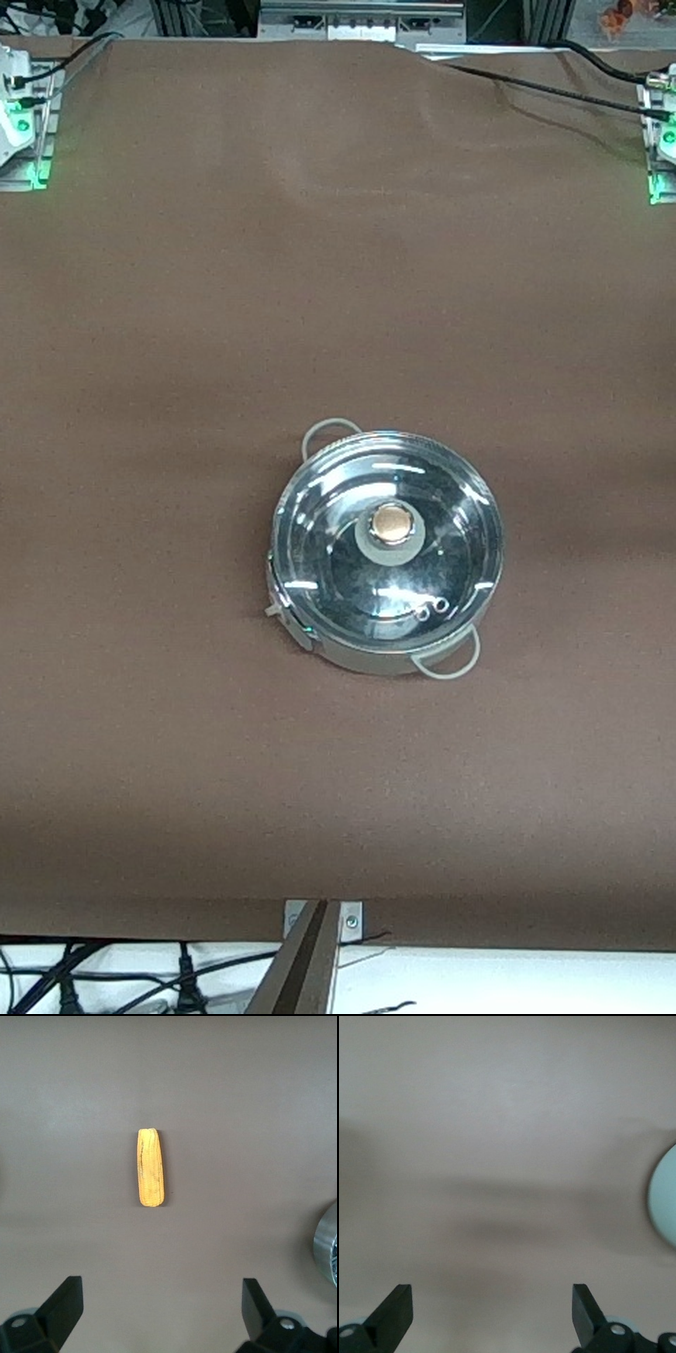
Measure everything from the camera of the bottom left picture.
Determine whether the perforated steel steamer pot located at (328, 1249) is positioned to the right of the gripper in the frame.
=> yep
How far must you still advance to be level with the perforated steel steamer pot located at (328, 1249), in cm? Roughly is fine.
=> 33 cm
